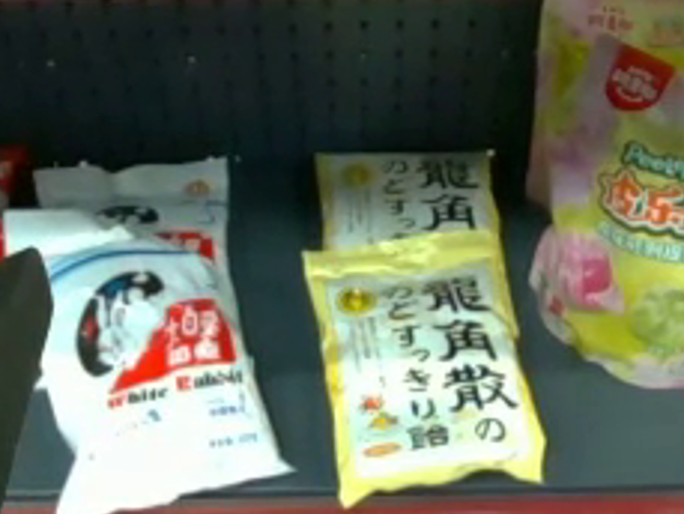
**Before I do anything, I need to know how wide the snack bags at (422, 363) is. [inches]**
4.8 inches.

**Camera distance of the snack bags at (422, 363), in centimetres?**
61.7 centimetres.

